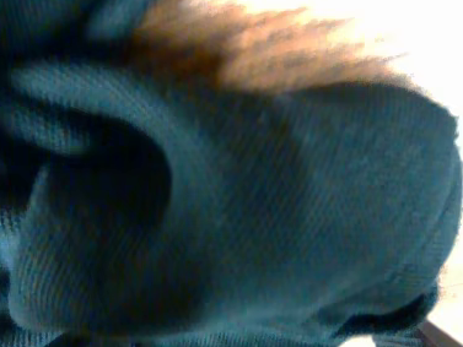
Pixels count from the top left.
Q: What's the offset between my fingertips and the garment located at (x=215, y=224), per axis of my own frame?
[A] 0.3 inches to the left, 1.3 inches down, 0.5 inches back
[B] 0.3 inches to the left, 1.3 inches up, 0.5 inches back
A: B
